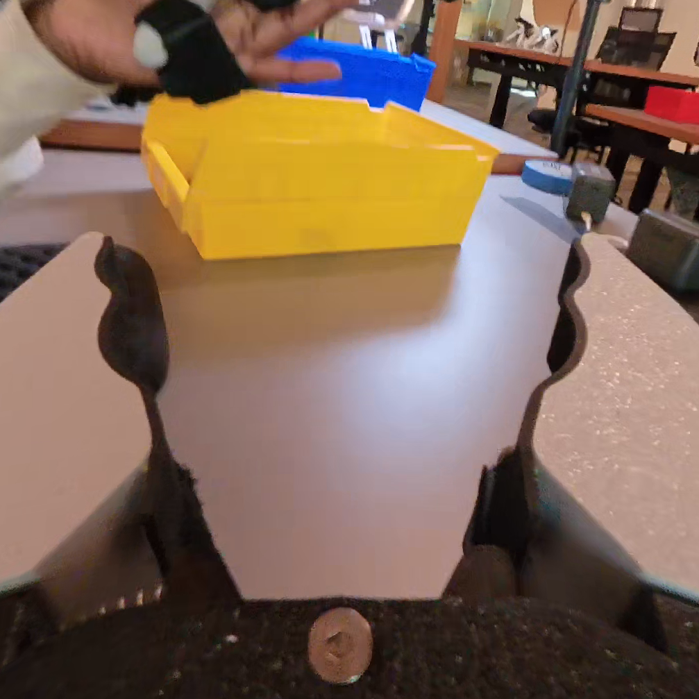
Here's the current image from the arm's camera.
1. The point at (542, 463) nearer to the lens than the point at (91, 157)? (Y/N)
Y
2. From the camera's point of view, which is nearer: the point at (693, 434) or the point at (450, 528)?
The point at (693, 434)
3. what is distance of the point at (416, 502) to the camera
[cm]
About 27.4 cm
4. Hey, which is nearer the camera, the point at (696, 444) or the point at (644, 74)?
The point at (696, 444)
